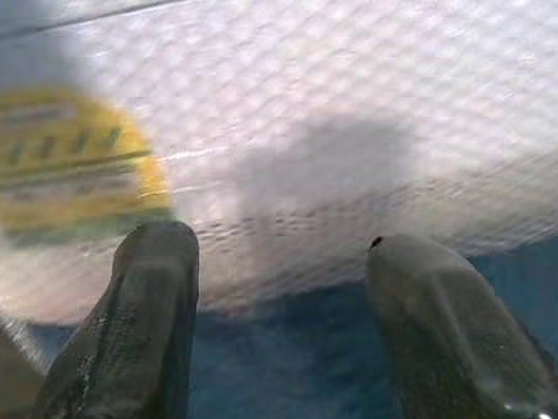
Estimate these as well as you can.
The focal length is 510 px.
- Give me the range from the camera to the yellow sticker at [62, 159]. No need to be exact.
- 20cm
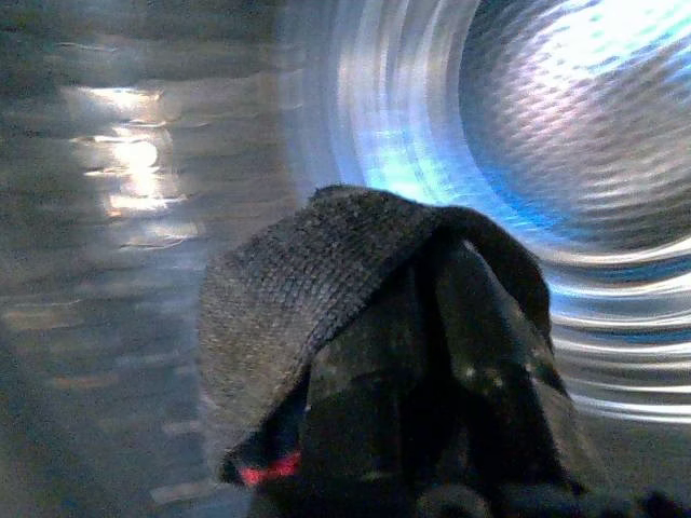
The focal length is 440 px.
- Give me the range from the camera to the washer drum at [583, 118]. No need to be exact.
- 43cm
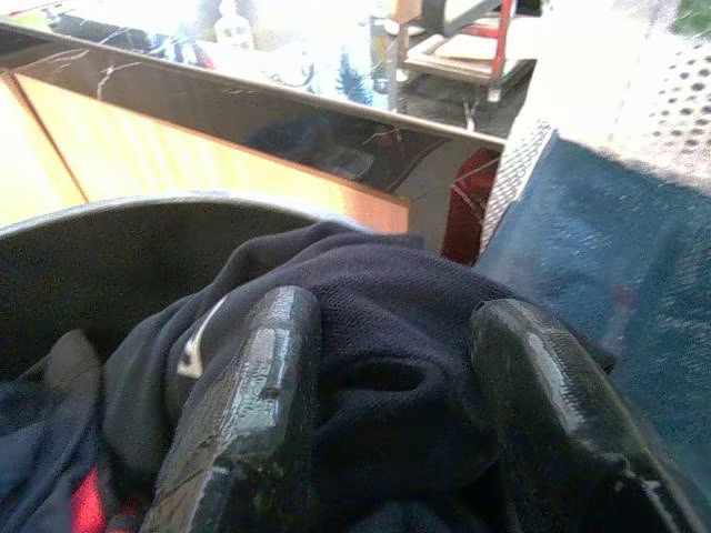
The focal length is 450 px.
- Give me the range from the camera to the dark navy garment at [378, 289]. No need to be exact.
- 11cm
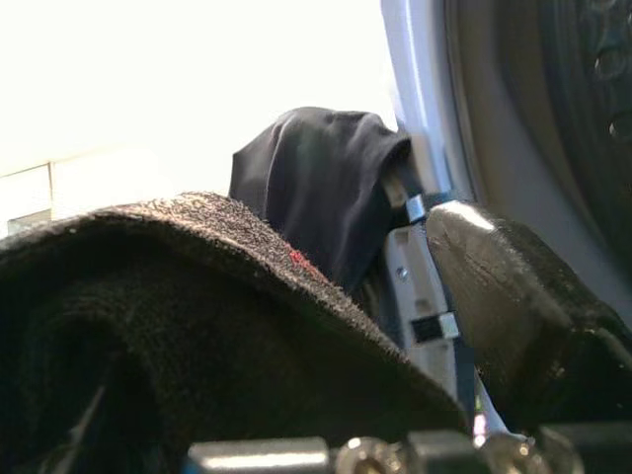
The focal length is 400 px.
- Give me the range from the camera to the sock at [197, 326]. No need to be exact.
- 7cm
